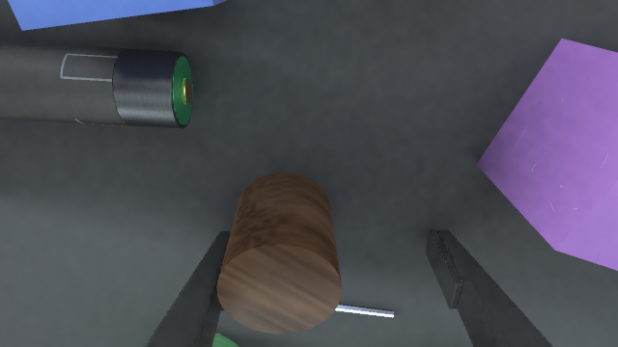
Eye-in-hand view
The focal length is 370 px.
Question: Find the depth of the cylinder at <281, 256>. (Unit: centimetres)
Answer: Depth: 9.6 centimetres.

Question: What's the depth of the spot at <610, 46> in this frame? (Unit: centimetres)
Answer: It's about 11.0 centimetres away.

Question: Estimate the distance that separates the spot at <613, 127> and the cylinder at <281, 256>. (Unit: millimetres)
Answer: Best guess: 85 millimetres.

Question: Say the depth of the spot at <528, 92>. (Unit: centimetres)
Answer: Depth: 11.4 centimetres.

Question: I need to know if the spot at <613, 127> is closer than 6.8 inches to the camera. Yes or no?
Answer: Yes.

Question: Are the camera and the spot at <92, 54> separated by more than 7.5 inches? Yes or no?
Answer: No.

